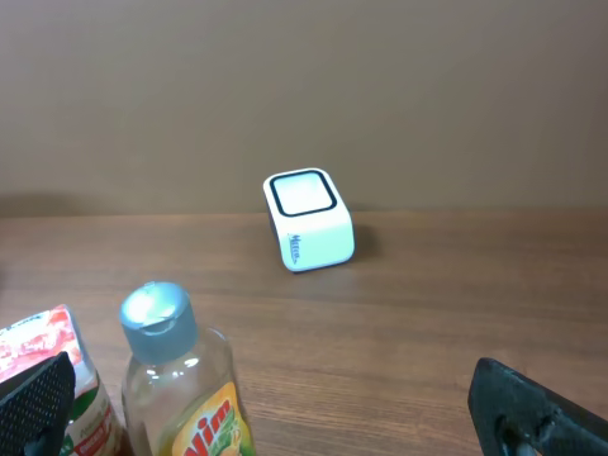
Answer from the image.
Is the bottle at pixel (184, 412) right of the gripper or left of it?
left

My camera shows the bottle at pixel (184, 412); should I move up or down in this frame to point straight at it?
down

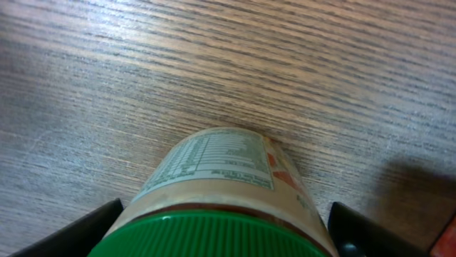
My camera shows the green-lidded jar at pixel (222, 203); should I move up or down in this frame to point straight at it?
up

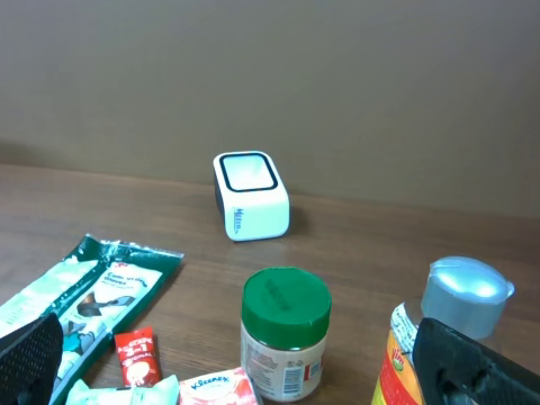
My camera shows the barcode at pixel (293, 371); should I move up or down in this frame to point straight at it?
down

